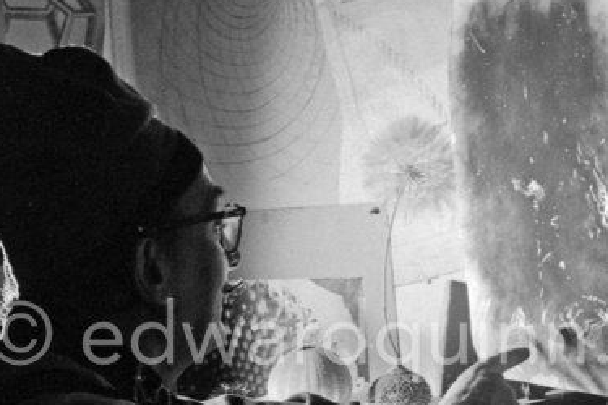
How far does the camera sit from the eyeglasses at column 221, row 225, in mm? 1431 mm.
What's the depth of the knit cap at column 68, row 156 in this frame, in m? 1.21 m.
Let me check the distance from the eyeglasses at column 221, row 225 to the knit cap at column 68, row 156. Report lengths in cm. 24 cm.
